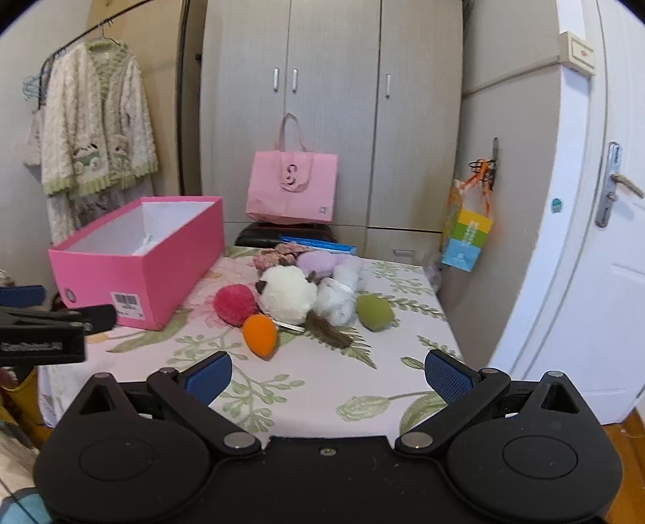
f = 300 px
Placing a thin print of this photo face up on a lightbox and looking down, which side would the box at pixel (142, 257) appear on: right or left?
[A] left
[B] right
[A]
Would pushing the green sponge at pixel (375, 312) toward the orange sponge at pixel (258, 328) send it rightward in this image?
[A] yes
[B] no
[B]
